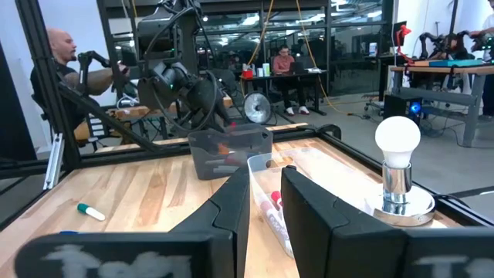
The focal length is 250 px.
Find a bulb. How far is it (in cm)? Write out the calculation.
Pixel: (397, 131)
Edges: (385, 162), (406, 118)
Size in the image = √((406 − 385)² + (162 − 118)²) = 49 px
True size ≈ 7.1 cm
Distance from the camera = focal length × true size / size in the image = 250 × 7.1 / 49 = 36.2 cm
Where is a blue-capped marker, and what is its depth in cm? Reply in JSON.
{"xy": [85, 208], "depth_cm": 46.9}
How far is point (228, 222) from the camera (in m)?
0.06
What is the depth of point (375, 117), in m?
3.81
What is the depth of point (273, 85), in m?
3.91
